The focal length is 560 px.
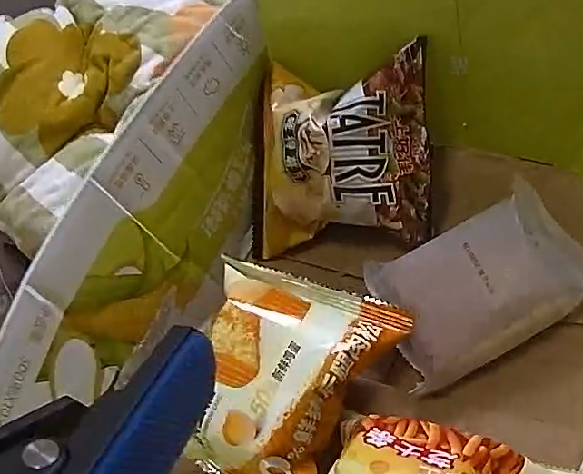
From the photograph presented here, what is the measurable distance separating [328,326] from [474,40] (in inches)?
6.47

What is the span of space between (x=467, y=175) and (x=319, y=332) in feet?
0.46

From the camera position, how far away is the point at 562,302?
243mm

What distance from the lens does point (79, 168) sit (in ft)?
2.50

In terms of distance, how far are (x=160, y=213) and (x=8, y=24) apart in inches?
29.13

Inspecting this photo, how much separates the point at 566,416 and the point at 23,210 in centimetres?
76.1

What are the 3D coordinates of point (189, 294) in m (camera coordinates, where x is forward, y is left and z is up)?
(0.335, 0.063, -0.035)

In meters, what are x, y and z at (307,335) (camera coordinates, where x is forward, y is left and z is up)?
(0.253, -0.006, -0.045)

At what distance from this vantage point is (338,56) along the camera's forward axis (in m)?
0.32

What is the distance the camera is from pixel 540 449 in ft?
0.74

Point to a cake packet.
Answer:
(289, 374)

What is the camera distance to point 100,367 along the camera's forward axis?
28.6 cm

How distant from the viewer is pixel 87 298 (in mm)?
278

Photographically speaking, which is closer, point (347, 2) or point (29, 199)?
point (347, 2)

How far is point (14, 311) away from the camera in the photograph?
23.7cm

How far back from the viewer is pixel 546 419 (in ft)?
0.76
